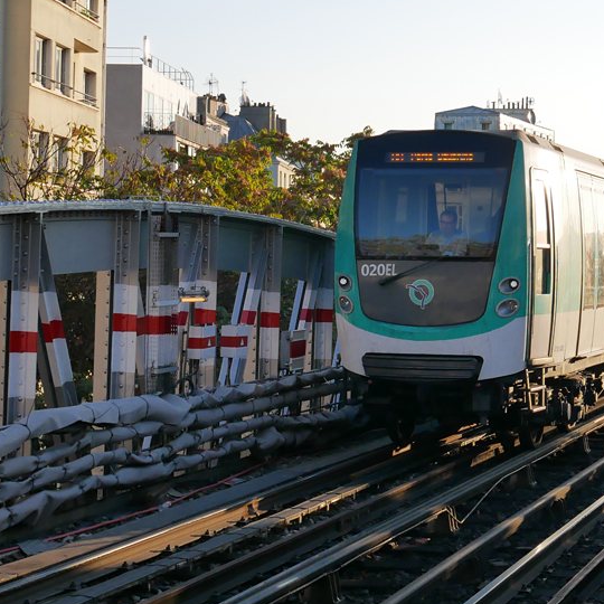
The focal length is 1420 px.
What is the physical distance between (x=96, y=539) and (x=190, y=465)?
3039 mm

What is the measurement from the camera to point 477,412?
1629 cm

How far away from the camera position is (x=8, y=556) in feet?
36.2

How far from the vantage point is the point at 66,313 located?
24118 millimetres

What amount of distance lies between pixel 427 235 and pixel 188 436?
12.2ft

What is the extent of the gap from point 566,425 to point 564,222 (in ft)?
12.7

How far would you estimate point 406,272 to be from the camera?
52.8ft

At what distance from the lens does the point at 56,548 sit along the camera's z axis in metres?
11.1

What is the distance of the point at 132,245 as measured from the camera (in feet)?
50.0

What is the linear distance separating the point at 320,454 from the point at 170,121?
181 ft

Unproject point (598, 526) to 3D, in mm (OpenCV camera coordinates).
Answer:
(2744, 2070, 13277)

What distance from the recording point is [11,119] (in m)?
40.4

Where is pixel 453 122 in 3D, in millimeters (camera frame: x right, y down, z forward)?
(2896, -3432, 27064)

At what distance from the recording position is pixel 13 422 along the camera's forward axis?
12880 millimetres

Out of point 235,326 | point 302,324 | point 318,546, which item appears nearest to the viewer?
point 318,546

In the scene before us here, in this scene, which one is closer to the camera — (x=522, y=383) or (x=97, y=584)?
(x=97, y=584)

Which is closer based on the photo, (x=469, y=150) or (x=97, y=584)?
(x=97, y=584)

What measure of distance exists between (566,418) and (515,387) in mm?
3137

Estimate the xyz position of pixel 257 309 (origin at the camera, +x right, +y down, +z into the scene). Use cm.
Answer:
(-60, 10, 1938)

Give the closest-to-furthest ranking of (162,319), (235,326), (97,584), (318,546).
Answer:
1. (97,584)
2. (318,546)
3. (162,319)
4. (235,326)

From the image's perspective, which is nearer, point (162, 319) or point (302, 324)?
point (162, 319)

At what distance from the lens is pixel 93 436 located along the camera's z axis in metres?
12.7

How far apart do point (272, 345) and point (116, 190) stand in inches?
465
